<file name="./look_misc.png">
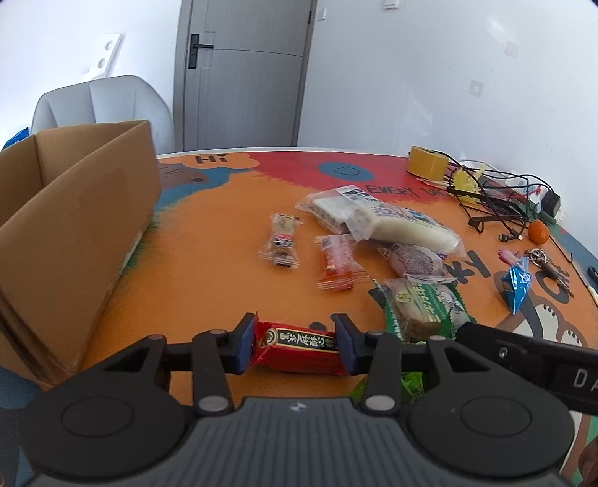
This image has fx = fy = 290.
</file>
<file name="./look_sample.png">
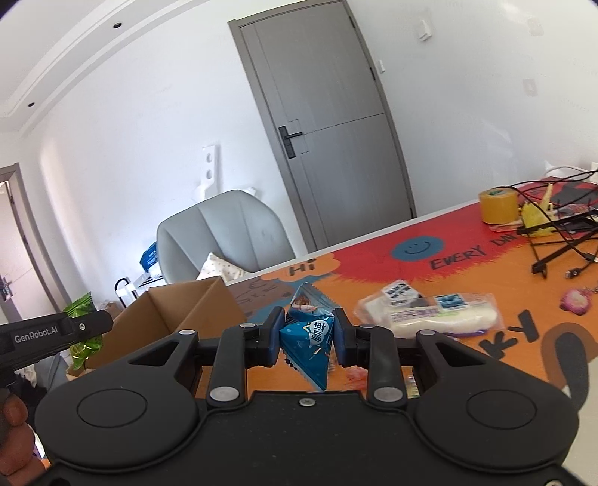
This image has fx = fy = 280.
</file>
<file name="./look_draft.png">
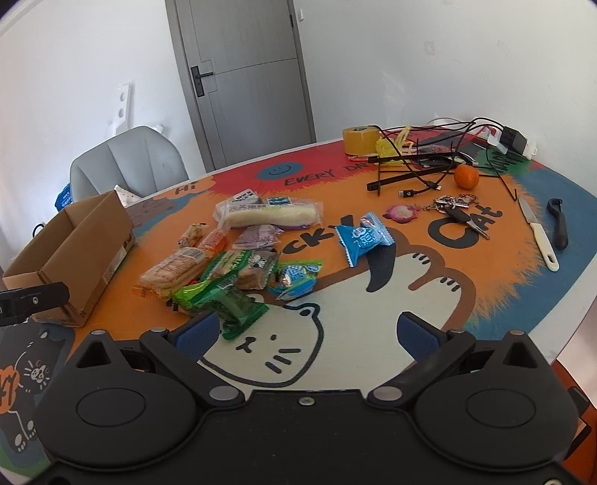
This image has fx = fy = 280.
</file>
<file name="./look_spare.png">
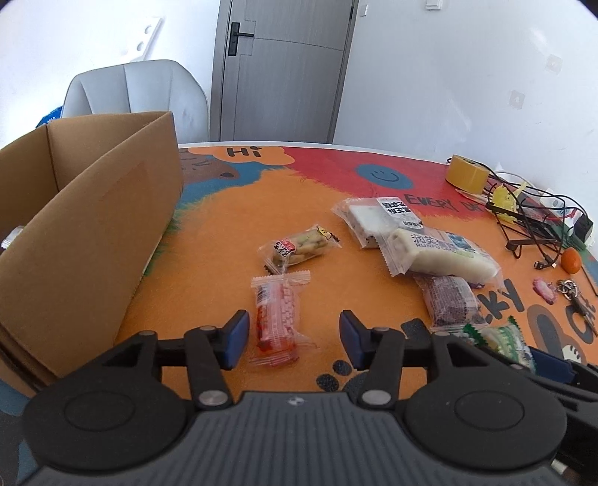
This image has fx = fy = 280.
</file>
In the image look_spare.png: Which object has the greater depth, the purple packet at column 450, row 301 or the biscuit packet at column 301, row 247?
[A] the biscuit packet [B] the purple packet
[A]
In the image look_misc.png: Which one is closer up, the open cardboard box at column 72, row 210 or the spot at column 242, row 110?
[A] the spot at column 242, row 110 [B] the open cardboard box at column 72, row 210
[B]
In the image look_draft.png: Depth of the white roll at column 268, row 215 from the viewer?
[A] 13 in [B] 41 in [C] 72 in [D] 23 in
[A]
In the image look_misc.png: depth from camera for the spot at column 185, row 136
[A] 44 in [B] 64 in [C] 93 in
[B]
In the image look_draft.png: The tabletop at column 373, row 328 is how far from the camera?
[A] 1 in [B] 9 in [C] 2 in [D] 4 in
[B]
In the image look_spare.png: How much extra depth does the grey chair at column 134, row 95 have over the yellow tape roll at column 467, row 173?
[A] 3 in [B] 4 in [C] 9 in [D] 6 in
[C]
